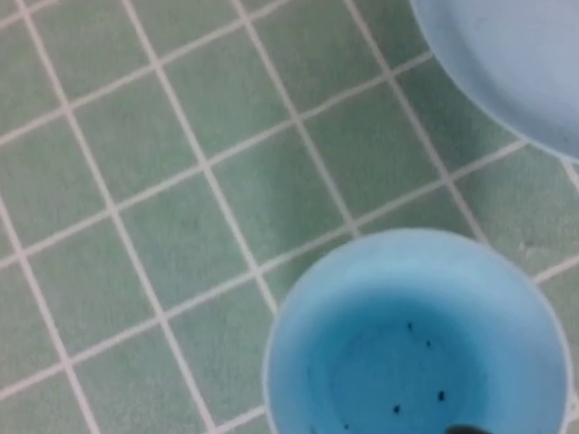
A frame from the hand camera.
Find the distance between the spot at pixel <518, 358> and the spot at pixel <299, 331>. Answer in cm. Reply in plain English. ~8.2 centimetres
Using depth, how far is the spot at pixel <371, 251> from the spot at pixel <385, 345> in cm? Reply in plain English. They're about 4.2 centimetres apart.
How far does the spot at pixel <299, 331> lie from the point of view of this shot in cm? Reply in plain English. I'd estimate 30.7 centimetres.
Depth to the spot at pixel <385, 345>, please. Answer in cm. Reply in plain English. Estimated at 31.8 centimetres.
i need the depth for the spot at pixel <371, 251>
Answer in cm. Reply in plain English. 30.3 centimetres or so.
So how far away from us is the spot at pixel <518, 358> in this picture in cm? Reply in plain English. Estimated at 29.7 centimetres.
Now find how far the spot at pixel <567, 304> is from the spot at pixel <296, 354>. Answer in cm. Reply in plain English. approx 11.3 centimetres
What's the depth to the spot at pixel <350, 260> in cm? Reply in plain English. Its depth is about 30.5 centimetres.
